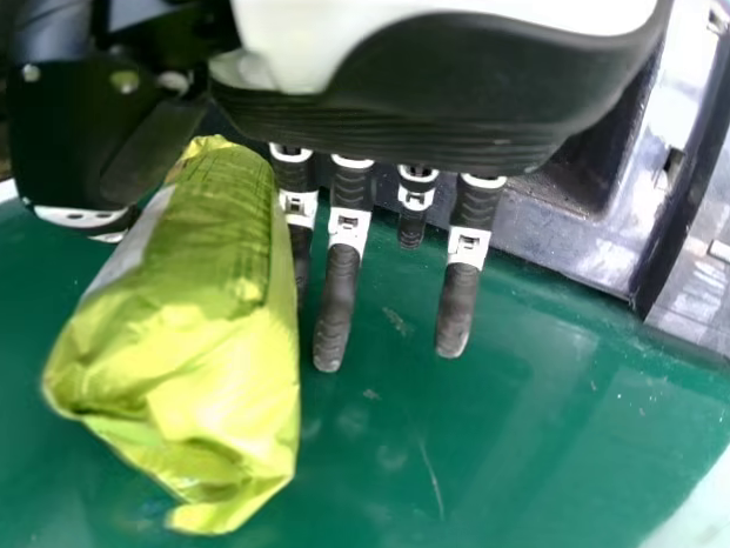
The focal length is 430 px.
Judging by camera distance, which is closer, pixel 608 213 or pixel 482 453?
pixel 482 453

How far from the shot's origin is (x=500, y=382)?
15.8 cm

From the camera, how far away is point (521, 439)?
13.6 cm

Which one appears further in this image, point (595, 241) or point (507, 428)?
point (595, 241)

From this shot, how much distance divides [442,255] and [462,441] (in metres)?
0.12

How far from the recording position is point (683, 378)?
0.560 feet

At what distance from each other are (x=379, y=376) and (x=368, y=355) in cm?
1.1

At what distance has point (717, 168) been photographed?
156 millimetres

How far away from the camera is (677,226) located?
188 mm

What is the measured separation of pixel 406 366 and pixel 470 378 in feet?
0.08

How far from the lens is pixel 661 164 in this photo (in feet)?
0.63

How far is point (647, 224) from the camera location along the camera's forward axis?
20.6 centimetres

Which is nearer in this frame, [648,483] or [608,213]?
[648,483]

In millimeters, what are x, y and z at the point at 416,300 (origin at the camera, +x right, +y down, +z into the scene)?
(23, 12, 196)

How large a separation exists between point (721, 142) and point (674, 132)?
0.03 metres

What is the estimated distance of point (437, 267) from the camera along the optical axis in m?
0.22

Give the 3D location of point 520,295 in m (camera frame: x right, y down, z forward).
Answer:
(0.079, 0.012, 0.212)

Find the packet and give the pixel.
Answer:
(188,348)
